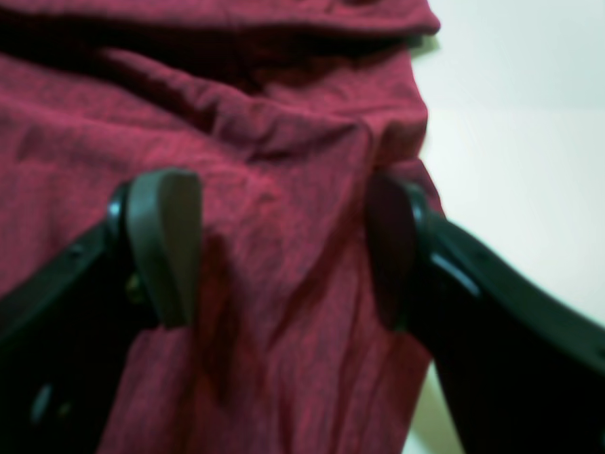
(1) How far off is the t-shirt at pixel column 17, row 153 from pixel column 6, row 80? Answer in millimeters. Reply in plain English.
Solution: The t-shirt at pixel column 17, row 153 lies at a distance from pixel column 6, row 80 of about 29 mm.
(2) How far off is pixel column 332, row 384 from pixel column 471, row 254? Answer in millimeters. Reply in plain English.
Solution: Pixel column 332, row 384 lies at a distance from pixel column 471, row 254 of about 78 mm.
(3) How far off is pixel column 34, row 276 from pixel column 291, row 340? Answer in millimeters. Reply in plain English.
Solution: Pixel column 34, row 276 lies at a distance from pixel column 291, row 340 of about 84 mm.
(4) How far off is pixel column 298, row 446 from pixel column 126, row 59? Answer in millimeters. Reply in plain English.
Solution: Pixel column 298, row 446 lies at a distance from pixel column 126, row 59 of about 150 mm.
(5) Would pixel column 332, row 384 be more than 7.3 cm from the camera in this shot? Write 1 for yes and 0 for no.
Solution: 1
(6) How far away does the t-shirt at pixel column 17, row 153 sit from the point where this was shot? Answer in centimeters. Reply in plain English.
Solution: The distance between the lens and the t-shirt at pixel column 17, row 153 is 12.0 cm.
